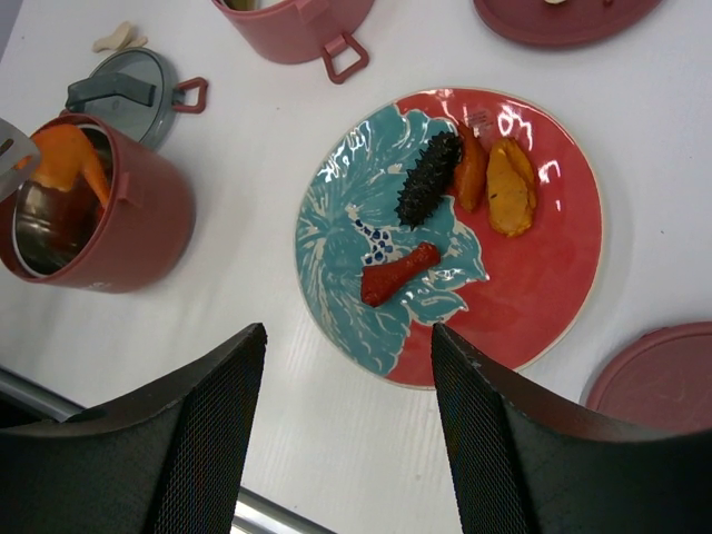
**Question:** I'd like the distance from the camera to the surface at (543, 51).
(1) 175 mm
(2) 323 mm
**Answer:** (2) 323 mm

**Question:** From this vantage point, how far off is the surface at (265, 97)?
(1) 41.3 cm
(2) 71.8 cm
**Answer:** (1) 41.3 cm

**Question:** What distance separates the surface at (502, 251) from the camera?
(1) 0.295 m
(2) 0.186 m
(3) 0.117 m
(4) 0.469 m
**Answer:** (1) 0.295 m

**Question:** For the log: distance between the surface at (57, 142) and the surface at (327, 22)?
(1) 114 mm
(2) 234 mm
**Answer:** (2) 234 mm

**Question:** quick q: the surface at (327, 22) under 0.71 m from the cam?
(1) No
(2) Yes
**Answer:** (2) Yes

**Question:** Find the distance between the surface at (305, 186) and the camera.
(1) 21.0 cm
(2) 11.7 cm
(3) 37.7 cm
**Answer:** (3) 37.7 cm

